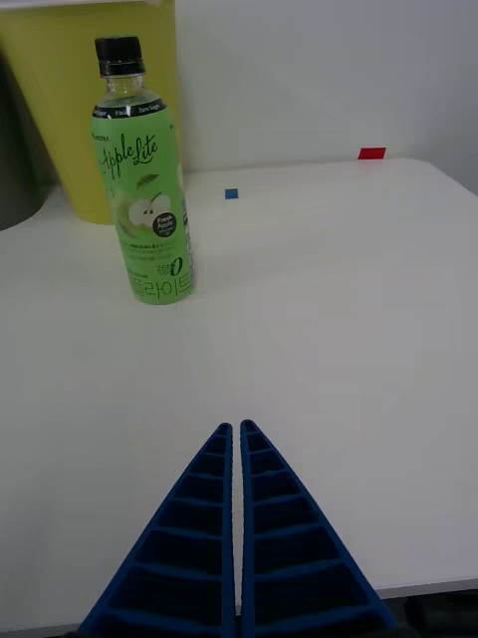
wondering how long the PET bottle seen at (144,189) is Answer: 20.2 centimetres
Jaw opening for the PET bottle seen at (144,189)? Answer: 5.9 centimetres
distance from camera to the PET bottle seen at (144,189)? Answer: 29.6 centimetres
